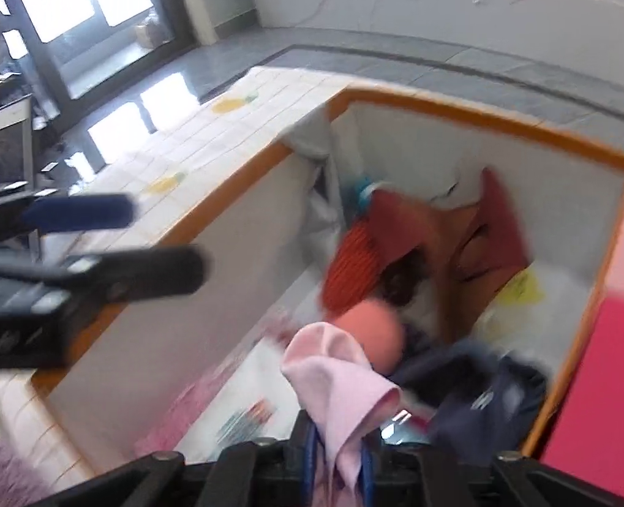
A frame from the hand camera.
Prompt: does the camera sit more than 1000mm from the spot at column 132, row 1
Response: Yes.

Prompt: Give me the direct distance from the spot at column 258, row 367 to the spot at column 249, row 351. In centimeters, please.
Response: Approximately 3.4cm.

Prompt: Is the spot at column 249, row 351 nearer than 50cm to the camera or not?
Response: Yes.

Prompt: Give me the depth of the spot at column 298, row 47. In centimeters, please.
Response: Approximately 191.3cm.

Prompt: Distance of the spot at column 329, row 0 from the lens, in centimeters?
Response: Approximately 187.5cm.

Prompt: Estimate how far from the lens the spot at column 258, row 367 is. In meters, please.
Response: Approximately 0.278m.

